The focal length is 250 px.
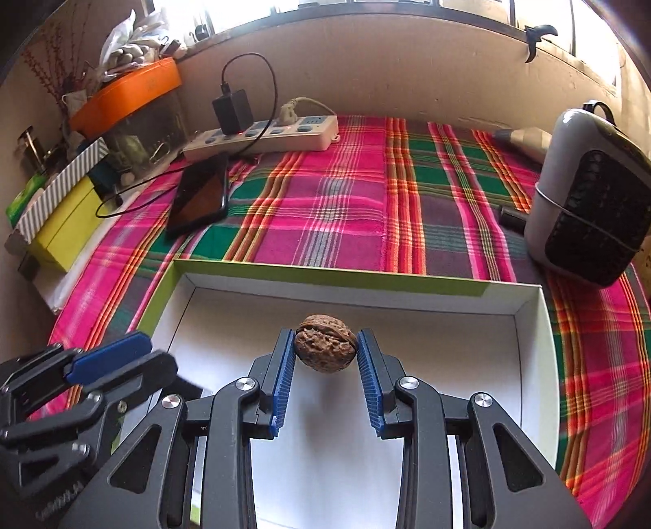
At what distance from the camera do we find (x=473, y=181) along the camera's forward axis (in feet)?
0.740

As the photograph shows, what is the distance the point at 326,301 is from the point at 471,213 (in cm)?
15.5

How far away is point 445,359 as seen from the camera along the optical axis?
0.413ft

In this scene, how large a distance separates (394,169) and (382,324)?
0.597ft

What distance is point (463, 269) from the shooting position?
0.162 m

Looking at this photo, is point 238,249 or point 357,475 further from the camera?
point 238,249

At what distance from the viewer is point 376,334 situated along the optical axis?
142mm

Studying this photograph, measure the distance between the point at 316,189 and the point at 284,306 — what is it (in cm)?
12.7

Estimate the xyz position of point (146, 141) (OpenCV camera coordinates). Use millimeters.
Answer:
(-354, -263, 356)

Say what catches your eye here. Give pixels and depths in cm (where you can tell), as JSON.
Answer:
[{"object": "white box", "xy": [533, 366]}, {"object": "plaid cloth", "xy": [325, 195], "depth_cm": 22.7}]

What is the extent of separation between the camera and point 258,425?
0.211ft

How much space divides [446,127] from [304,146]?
23.1cm

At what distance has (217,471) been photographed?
0.042 m

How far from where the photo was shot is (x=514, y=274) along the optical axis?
0.152 m

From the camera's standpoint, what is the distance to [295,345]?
0.114m

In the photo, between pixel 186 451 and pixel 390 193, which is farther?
pixel 390 193

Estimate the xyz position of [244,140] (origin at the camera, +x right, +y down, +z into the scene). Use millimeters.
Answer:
(-111, -187, 304)

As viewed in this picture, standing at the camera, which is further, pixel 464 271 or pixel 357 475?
pixel 464 271
